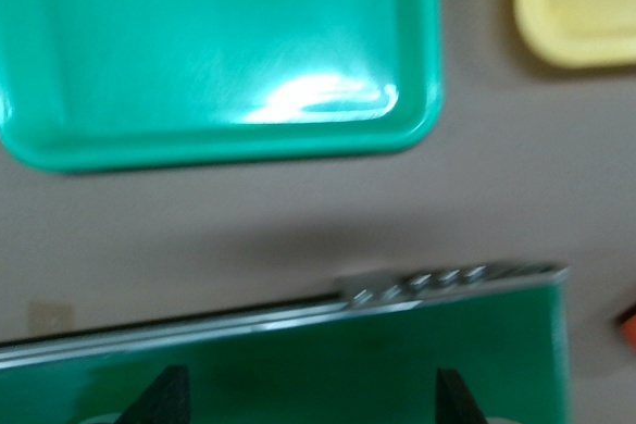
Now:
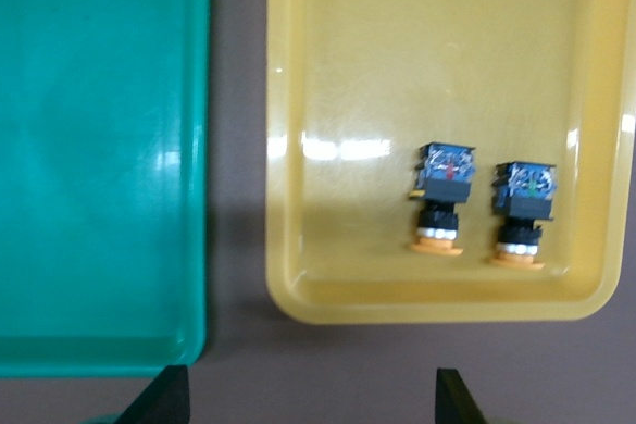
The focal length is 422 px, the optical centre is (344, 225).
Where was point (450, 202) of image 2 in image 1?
out of view
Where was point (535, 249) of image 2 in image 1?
out of view
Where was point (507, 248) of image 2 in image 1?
out of view
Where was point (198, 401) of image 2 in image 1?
[422, 196]
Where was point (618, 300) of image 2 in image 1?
out of view
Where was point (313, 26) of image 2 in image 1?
out of view
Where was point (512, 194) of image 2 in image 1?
out of view
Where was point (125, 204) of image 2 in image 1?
out of view
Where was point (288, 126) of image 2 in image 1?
out of view
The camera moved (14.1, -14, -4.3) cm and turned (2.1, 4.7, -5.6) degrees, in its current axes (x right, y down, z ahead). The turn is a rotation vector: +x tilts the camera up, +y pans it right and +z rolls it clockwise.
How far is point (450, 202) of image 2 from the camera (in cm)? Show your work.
Same point in image 1: out of view, so can't triangulate
Estimated depth ≈ 30.1 cm
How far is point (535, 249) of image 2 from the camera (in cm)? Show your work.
Same point in image 1: out of view, so can't triangulate
Estimated depth ≈ 30.7 cm
